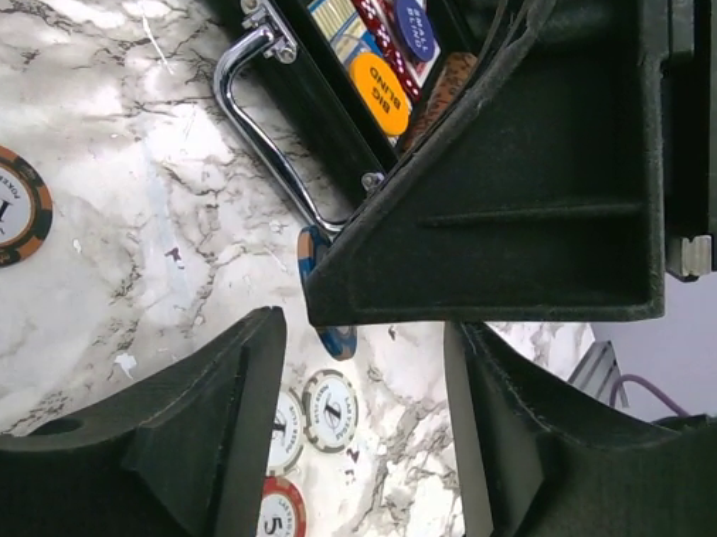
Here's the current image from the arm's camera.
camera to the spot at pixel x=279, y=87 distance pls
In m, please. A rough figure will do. Approx. 0.28 meters
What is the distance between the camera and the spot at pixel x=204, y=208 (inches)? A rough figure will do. Approx. 10 inches
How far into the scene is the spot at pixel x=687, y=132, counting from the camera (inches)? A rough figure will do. Approx. 5 inches
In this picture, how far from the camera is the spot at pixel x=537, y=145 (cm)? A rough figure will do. Approx. 12 centimeters
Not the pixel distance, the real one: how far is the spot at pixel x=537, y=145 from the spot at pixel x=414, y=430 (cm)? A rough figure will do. Approx. 25 centimeters
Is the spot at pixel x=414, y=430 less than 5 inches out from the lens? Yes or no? No
